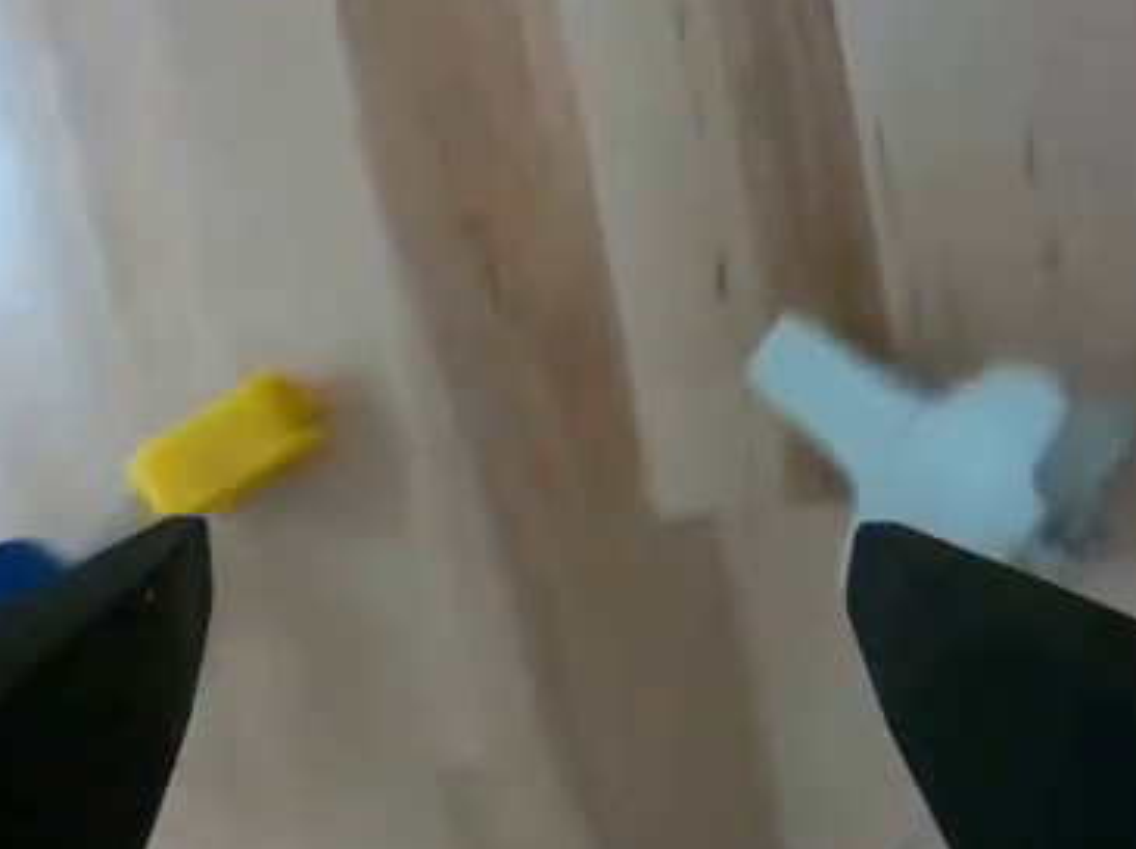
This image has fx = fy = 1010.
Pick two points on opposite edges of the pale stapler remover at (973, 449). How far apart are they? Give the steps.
True span ~ 5.7 cm
Edges: (753, 386), (1109, 489)
Span in the image = sqrt((1109 - 753)**2 + (489 - 386)**2) = 371 px
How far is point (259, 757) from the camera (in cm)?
23.3
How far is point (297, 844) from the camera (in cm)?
23.2
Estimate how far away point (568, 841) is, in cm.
20.3
